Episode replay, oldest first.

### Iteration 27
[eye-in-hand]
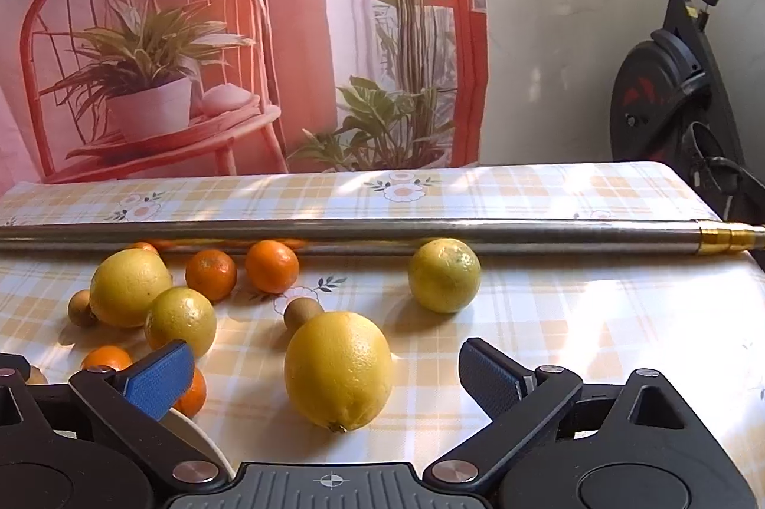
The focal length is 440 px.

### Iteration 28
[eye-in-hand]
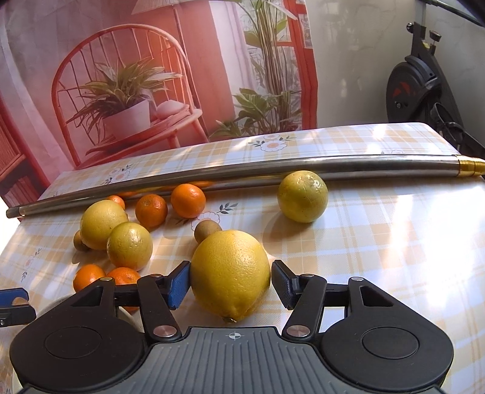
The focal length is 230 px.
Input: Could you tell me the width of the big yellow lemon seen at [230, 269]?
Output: About 4.7 cm
